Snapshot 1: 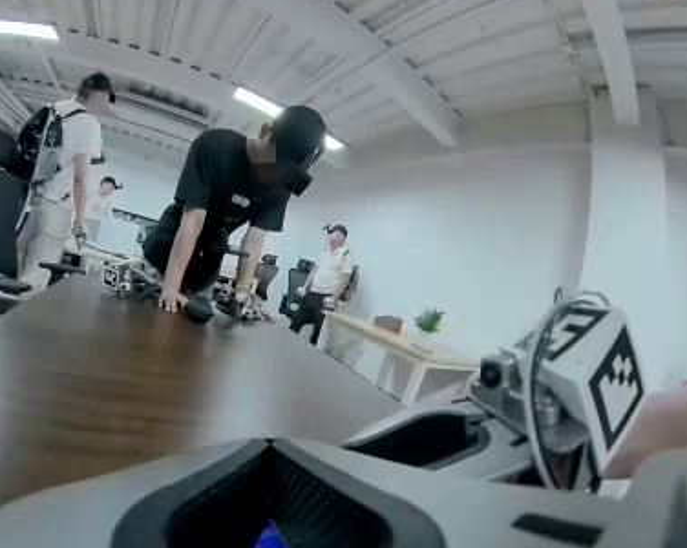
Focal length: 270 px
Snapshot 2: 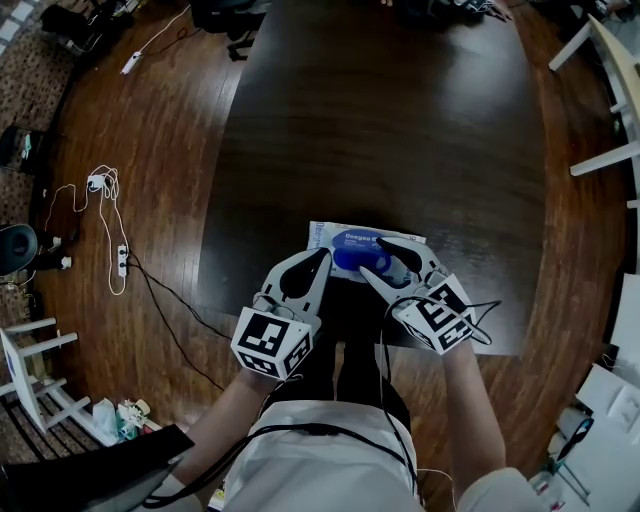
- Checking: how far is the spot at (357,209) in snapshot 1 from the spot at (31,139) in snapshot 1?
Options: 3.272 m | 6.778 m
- 3.272 m
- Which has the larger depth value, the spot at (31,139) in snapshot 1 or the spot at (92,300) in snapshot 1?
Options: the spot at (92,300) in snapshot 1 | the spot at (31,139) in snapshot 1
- the spot at (31,139) in snapshot 1
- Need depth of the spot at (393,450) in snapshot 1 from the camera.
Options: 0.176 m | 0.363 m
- 0.176 m
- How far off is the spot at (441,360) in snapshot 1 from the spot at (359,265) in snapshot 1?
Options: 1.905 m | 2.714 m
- 1.905 m
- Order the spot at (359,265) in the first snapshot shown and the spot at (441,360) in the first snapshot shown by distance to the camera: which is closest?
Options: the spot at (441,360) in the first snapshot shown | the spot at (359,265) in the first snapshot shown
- the spot at (441,360) in the first snapshot shown
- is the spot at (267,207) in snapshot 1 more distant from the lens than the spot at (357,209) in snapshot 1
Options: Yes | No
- No
